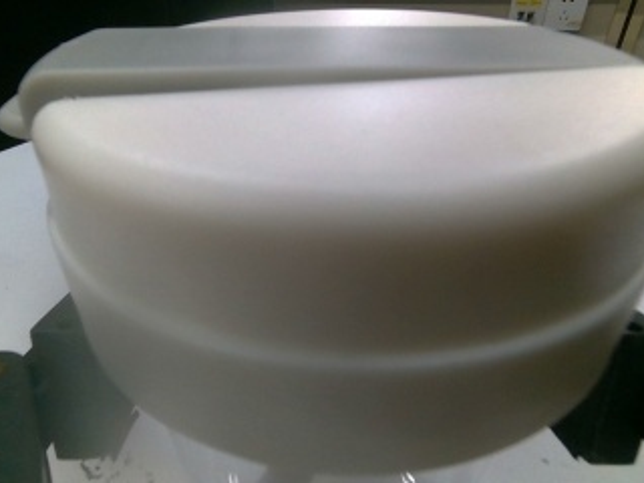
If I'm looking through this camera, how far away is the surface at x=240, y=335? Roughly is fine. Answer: 5 centimetres
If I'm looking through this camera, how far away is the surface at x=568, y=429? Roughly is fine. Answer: 8 centimetres
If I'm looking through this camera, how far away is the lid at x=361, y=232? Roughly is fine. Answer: 5 centimetres
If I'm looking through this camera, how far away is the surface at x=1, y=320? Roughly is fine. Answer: 21 centimetres
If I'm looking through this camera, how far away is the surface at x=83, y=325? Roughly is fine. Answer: 7 centimetres
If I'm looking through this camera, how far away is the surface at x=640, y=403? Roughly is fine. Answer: 8 centimetres
